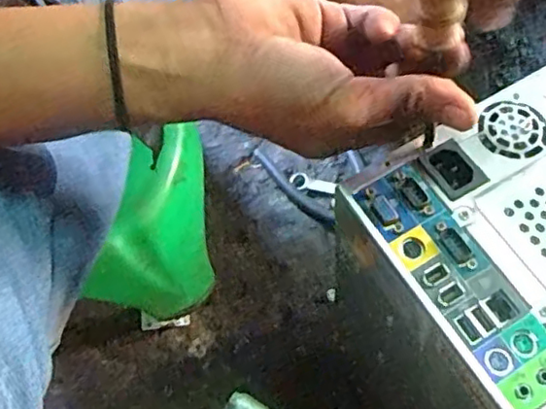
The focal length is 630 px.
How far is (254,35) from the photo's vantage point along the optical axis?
28.6 centimetres

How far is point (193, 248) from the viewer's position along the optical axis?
0.547 meters

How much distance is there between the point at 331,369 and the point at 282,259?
11.6 centimetres

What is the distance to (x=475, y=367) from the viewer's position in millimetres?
284

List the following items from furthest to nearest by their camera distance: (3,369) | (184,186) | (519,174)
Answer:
(184,186)
(519,174)
(3,369)

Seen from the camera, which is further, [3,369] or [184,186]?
[184,186]

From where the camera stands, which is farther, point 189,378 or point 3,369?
point 189,378

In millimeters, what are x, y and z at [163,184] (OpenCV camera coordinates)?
(-84, -15, 496)

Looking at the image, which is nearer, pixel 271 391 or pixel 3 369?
pixel 3 369

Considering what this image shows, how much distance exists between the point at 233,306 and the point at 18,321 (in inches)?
13.54

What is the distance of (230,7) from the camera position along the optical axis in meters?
0.289

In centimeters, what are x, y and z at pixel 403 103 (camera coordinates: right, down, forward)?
(6.1, -4.7, 29.2)

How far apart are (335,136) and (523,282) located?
0.115m

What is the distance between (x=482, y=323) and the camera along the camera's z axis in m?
0.295

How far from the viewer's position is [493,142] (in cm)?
34.1

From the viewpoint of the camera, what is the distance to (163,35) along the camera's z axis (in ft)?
0.925

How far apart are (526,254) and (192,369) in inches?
14.33

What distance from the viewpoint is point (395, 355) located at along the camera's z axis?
0.572 m

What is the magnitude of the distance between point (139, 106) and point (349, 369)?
37.2cm

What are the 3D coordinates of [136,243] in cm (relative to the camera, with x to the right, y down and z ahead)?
(-10.4, 3.0, 49.3)

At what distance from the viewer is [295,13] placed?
0.310 m

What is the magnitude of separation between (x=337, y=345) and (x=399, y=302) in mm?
70

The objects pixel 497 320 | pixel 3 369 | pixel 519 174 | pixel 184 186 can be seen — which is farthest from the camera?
pixel 184 186
